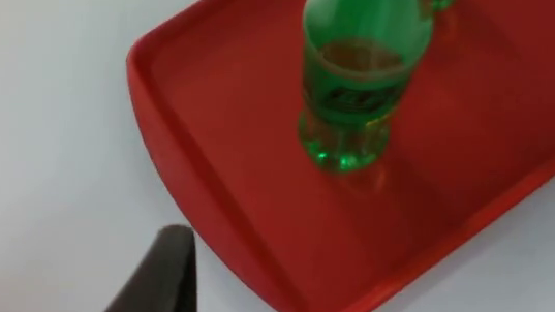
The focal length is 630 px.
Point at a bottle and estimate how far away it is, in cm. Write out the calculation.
Pixel: (367, 17)
Opposite edges: (306, 2), (424, 52)
Size in the image = √((424 - 306)² + (52 - 2)²) = 128 px
Actual size ≈ 6.1 cm
Distance from the camera = focal length × actual size / size in the image = 630 × 6.1 / 128 = 30.0 cm
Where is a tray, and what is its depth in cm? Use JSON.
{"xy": [324, 244], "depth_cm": 42.5}
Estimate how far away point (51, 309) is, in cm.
42.4
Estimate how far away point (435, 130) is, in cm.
45.1
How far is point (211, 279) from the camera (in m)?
0.424
